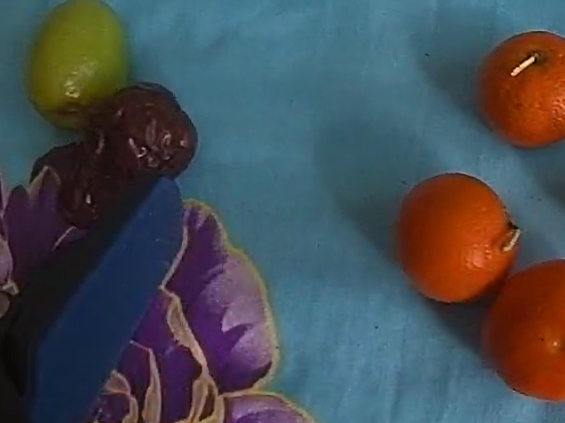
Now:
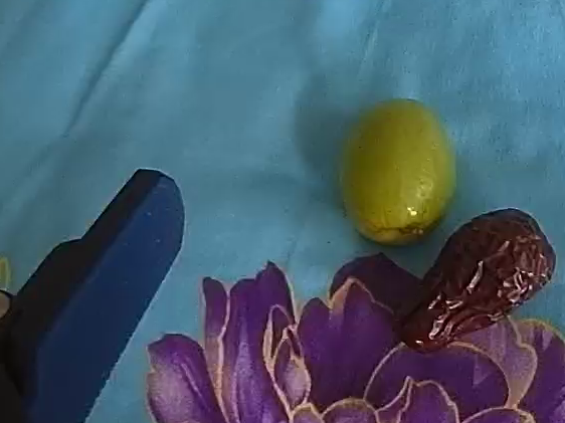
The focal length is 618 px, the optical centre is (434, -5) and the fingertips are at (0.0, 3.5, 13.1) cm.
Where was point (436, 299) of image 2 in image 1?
[77, 171]
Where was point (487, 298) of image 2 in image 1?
[114, 167]
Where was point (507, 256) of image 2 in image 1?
[124, 123]
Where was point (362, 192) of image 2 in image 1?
[34, 80]
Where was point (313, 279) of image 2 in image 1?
[20, 170]
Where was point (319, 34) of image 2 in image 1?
out of view
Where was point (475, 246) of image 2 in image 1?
[104, 118]
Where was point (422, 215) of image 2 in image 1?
[84, 96]
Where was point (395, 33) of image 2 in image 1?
out of view
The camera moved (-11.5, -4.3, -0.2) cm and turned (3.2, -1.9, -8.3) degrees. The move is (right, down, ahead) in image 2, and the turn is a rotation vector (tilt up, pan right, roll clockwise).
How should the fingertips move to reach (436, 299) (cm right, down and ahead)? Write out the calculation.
Same point in image 1: (77, 171)
Lens distortion: too large to triangulate
Depth by eye ≈ 16.8 cm
Right of the camera ≈ 0.1 cm
Down from the camera ≈ 9.1 cm
Offset = (right, down, depth) - fingertips = (0.1, 9.1, 16.8) - (0.0, 3.5, 13.1) = (0.1, 5.6, 3.7) cm
Between the fingers? no
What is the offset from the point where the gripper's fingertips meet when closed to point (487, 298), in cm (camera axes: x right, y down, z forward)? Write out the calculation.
Same point in image 1: (114, 167)
Lens distortion: too large to triangulate
Depth by eye ≈ 16.7 cm
Right of the camera ≈ 1.6 cm
Down from the camera ≈ 9.0 cm
Offset = (right, down, depth) - fingertips = (1.6, 9.0, 16.7) - (0.0, 3.5, 13.1) = (1.6, 5.5, 3.6) cm
Between the fingers? no
